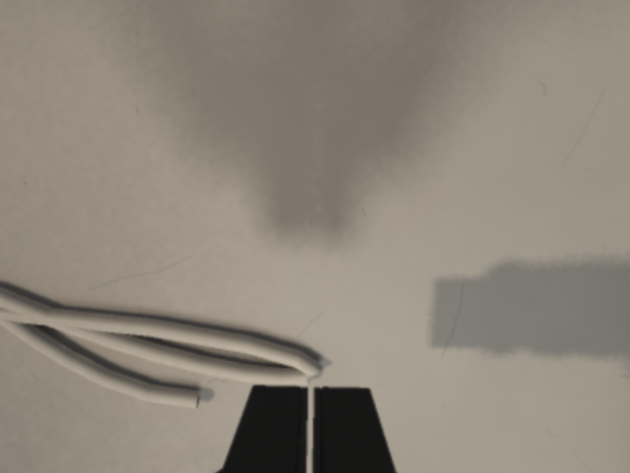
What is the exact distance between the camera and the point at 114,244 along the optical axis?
0.147 m

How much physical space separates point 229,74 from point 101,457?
0.124 m

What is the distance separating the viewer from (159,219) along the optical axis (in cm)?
14.5

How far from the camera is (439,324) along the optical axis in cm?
15.3

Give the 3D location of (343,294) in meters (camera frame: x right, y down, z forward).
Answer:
(0.008, 0.016, 0.151)

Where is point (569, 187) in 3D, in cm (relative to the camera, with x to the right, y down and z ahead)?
(6.6, -1.3, 14.0)

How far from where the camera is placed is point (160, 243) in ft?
0.482

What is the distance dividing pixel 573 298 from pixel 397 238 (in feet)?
0.171

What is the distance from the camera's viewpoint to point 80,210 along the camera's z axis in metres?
0.144

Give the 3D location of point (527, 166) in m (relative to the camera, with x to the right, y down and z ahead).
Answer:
(0.054, -0.018, 0.139)

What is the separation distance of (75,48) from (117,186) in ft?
0.115

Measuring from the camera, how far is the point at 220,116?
136 mm

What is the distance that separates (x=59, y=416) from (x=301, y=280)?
87mm

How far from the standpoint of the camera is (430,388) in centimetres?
15.9

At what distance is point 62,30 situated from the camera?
0.428ft

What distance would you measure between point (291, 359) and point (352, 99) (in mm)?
73

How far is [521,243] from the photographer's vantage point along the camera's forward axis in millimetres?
145
